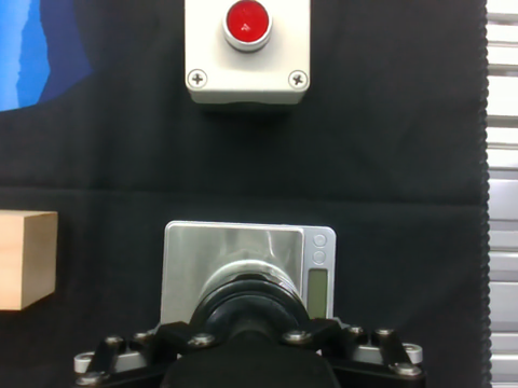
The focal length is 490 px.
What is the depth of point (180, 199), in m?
0.370
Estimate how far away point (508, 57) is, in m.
0.383
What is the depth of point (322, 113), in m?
0.376
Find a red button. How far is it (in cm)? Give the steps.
Location: (256, 23)
Endpoints: (227, 21), (269, 21)
Size in pixels = 269 − 227 = 42 px
Real size ≈ 2.4 cm
Depth = focal length × real size ÷ size in pixels = 490 × 2.4 ÷ 42 = 28.0 cm
